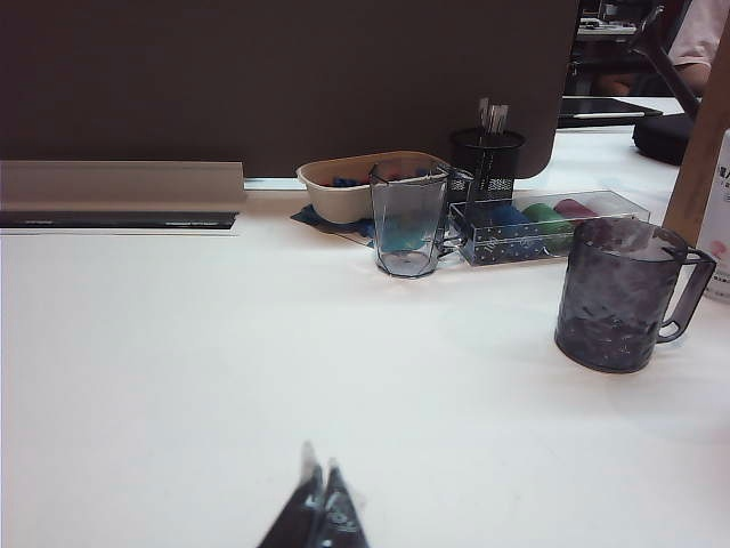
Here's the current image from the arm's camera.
depth at the pen holder (cm) ... 61.7
straight-line distance the dark mug at pixel (622, 296) to the pen holder at pixel (488, 154) (cm) ... 29.6
estimated width of the dark mug (cm) ... 11.1
